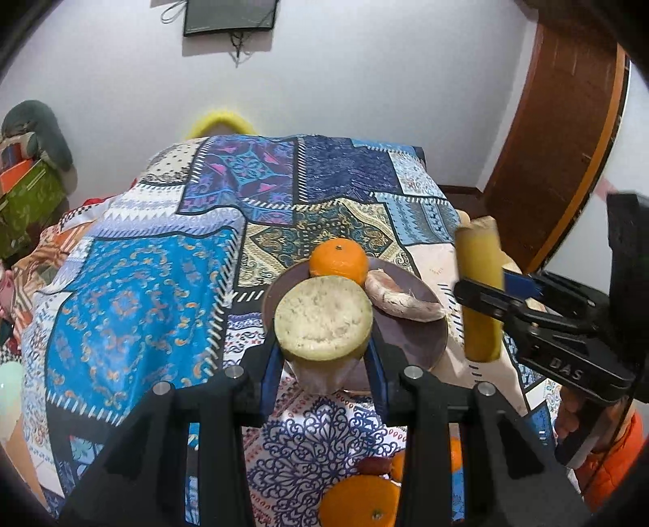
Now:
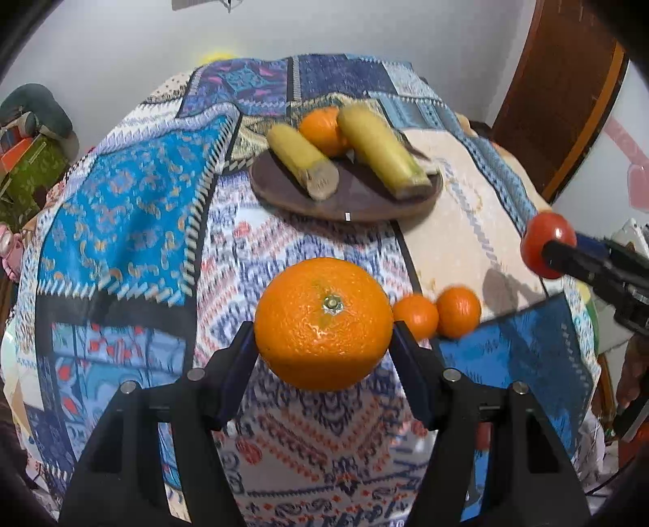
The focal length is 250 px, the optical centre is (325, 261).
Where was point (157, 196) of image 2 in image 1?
[166, 329]
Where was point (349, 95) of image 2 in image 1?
[356, 201]
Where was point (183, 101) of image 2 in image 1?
[184, 190]
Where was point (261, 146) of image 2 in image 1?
[269, 270]
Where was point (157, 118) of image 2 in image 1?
[158, 207]
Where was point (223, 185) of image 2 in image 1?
[235, 327]
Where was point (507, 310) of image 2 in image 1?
hidden
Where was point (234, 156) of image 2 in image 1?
[242, 283]
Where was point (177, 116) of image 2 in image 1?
[179, 211]
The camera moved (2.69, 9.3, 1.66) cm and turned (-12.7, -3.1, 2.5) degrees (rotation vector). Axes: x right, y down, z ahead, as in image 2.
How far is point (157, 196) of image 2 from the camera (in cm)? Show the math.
In image 1: (166, 329)
Lens distortion: too large to triangulate
Depth ≈ 20.6 cm
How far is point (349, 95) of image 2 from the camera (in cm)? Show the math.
In image 1: (356, 201)
Lens distortion: too large to triangulate
Depth ≈ 36.6 cm
